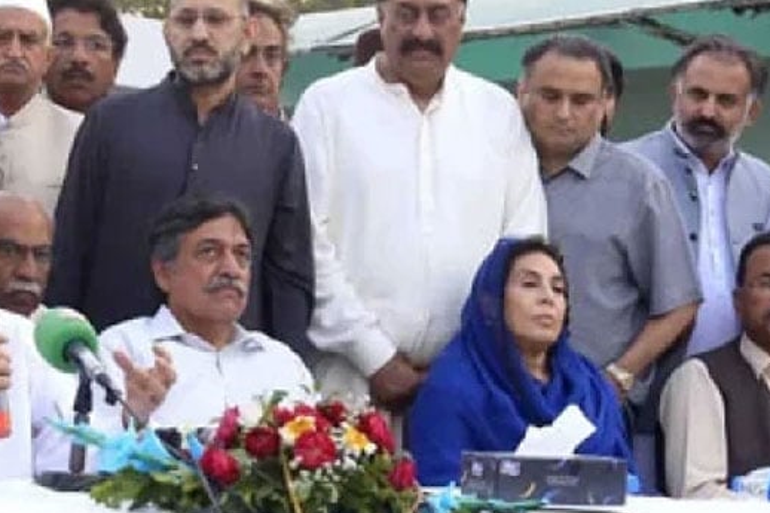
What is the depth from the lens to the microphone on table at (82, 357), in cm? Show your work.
Edges: (36, 313), (122, 399)
True size across the view ≈ 22.6 cm
Size in the image = √((122 - 36)² + (399 - 313)²) = 122 px
Focal length ≈ 2360 px
Depth = focal length · true size / size in the image = 2360 · 22.6 / 122 = 437.2 cm
